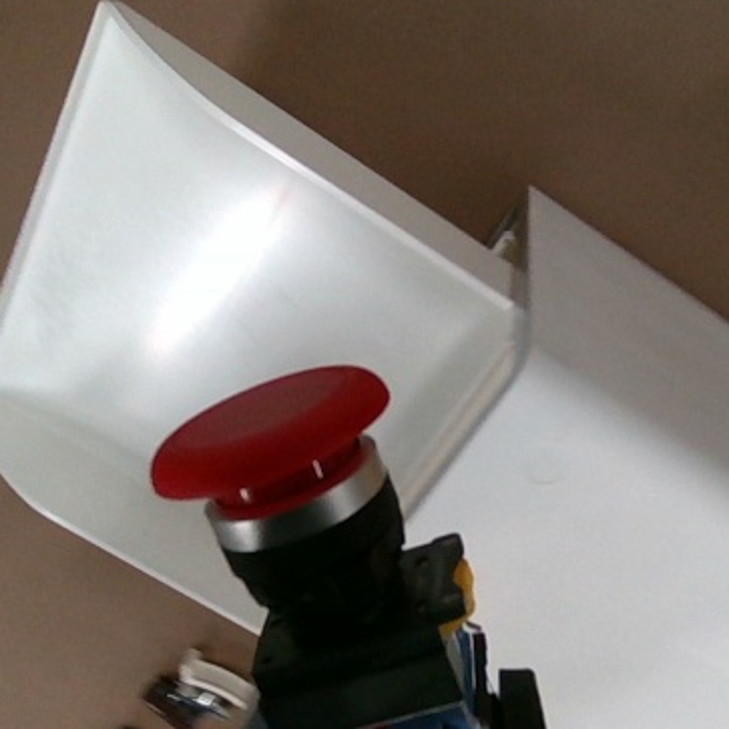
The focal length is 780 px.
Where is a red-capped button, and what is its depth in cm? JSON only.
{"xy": [262, 452], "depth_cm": 11.1}
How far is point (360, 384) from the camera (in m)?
0.124
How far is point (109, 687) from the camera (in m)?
0.819
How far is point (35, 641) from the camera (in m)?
0.794
